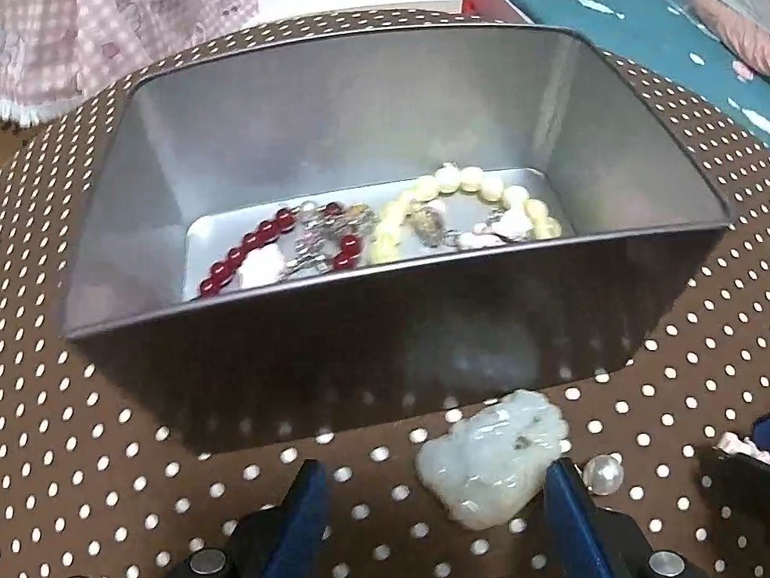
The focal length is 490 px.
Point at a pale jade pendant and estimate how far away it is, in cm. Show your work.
Location: (494, 458)
Edges: (471, 416), (528, 503)
Span in pixels = √((528 - 471)² + (503 - 416)²) = 104 px
Actual span ≈ 2.9 cm
Depth = focal length · actual span / span in pixels = 490 · 2.9 / 104 = 13.7 cm
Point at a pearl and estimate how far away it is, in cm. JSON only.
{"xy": [604, 475], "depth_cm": 12.7}
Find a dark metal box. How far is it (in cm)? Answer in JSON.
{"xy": [393, 325], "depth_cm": 9.3}
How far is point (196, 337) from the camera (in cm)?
7.9
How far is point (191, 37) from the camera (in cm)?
75.0
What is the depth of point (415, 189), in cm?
17.2
